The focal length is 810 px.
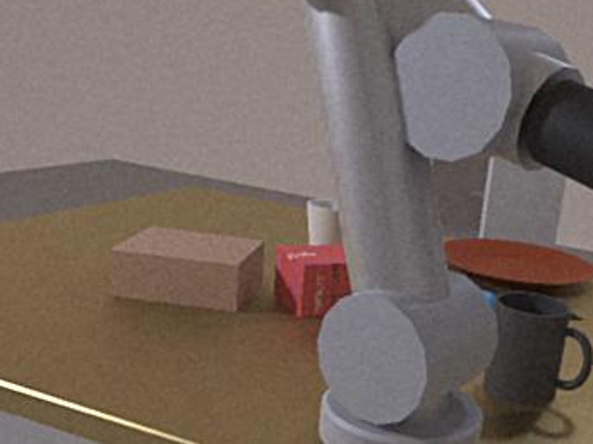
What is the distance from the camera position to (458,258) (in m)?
1.314

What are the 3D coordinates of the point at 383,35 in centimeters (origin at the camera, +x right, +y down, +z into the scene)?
(6.8, -14.5, 64.2)

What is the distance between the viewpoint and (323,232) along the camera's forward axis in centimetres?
121.9

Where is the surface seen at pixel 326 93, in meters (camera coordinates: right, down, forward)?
(0.025, -0.102, 0.661)

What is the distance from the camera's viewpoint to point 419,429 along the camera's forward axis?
2.124 ft

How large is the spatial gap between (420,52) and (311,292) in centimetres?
44.0

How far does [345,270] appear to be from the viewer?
101.1 cm

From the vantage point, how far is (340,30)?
0.644m

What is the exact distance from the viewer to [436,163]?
245.0 centimetres

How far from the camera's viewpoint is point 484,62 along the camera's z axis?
0.589 meters

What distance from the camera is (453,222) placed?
2.479 m
